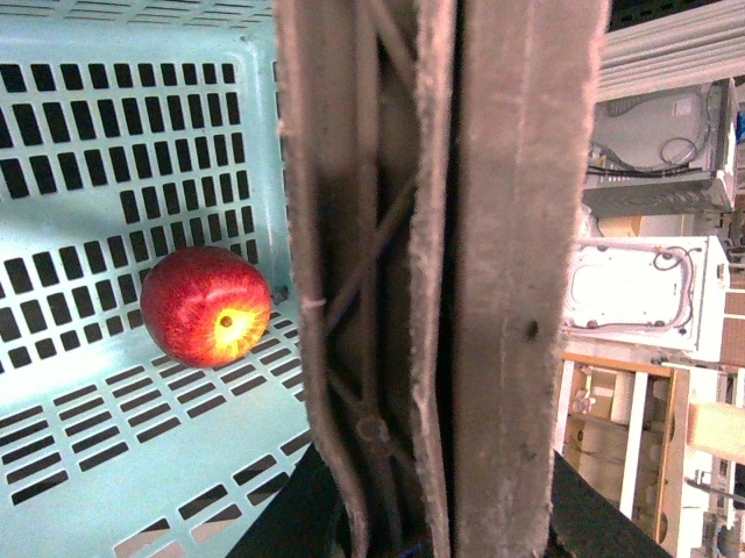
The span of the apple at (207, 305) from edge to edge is 7.1 cm.
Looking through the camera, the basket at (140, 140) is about 26.8 cm away.
